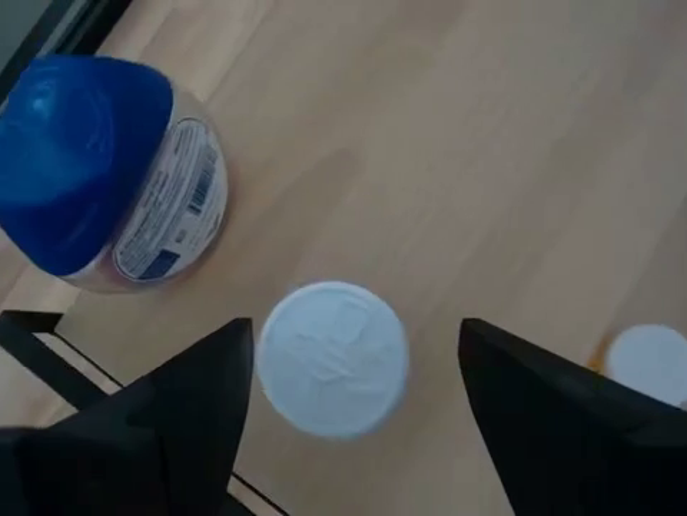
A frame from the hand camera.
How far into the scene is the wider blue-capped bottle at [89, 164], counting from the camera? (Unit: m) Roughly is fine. Roughly 0.12 m from the viewpoint.
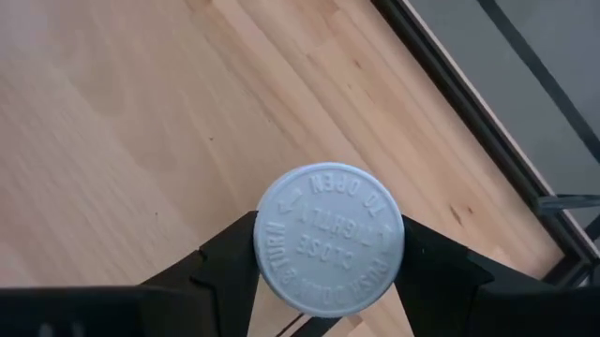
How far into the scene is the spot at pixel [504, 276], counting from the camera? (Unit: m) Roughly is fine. Roughly 0.06 m from the viewpoint.
